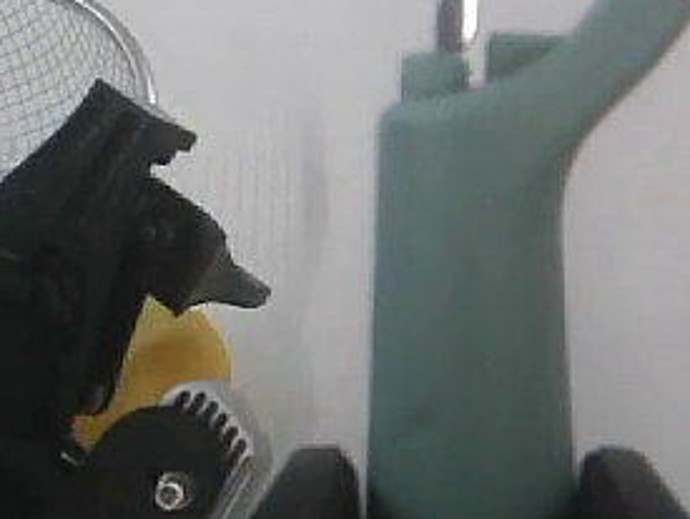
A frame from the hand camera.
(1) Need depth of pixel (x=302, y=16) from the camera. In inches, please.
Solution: Roughly 20.9 in from the viewpoint.
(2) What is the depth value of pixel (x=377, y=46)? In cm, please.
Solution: About 51.0 cm.
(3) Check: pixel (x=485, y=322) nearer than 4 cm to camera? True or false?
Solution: False
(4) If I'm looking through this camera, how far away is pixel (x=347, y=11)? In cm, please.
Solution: I'd say 52.7 cm.
